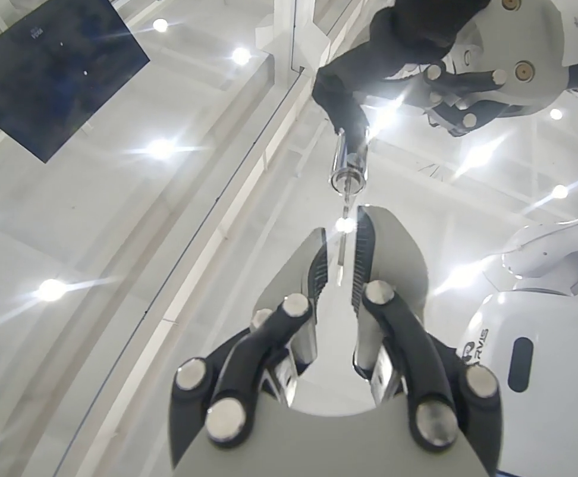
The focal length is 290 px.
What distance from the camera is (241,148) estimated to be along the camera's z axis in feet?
13.726

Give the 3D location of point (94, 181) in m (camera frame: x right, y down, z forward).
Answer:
(-2.381, -0.712, 3.636)

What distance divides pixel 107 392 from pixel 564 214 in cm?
594.8

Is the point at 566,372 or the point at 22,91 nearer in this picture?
the point at 566,372

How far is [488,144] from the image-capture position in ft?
12.113

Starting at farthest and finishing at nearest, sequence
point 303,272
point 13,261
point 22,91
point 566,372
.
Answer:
point 13,261 > point 22,91 > point 566,372 > point 303,272

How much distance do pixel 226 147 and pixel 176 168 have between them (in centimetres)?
78.5

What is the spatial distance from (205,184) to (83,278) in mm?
1825

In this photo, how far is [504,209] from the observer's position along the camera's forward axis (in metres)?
3.507

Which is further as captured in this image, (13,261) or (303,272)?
(13,261)

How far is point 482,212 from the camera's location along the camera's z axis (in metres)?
3.549

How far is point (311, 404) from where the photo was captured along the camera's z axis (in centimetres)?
321.0

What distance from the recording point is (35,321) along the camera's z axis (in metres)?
3.281

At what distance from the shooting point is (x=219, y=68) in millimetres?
4148

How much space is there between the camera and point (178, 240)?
12.567ft

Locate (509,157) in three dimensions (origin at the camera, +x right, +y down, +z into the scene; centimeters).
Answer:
(311.5, -114.1, 359.8)

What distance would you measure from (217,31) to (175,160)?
6.983ft

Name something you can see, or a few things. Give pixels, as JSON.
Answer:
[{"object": "key", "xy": [341, 259]}]
